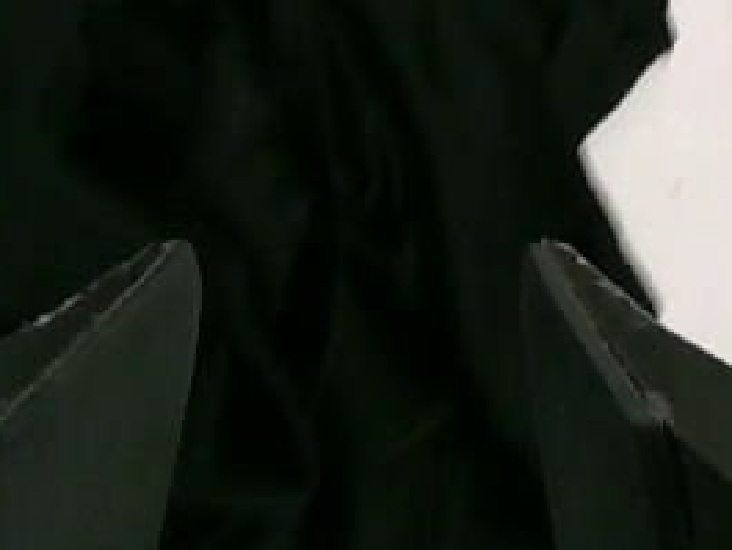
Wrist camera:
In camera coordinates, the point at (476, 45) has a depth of 354 mm.
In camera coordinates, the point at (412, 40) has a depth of 335 mm.
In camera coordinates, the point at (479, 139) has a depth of 346 mm.
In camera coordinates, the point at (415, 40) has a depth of 336 mm.
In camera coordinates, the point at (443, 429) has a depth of 342 mm.
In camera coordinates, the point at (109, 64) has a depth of 283 mm.
